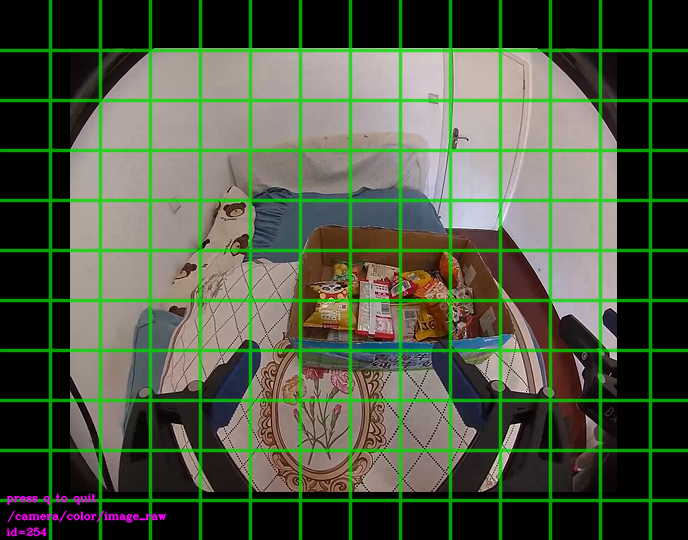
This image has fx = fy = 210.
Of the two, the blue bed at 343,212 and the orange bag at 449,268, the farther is the blue bed.
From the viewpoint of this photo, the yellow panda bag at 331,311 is thirty-one centimetres away.
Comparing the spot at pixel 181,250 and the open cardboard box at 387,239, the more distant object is the spot at pixel 181,250.
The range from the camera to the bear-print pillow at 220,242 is one hundred eight centimetres.
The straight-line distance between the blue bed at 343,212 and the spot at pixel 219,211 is eighty-three centimetres.
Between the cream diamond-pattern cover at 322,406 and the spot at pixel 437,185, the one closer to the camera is the cream diamond-pattern cover at 322,406.
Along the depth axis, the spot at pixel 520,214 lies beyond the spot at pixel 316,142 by nineteen centimetres.
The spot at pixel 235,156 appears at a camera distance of one hundred twenty-nine centimetres.
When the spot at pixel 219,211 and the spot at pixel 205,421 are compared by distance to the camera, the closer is the spot at pixel 205,421.
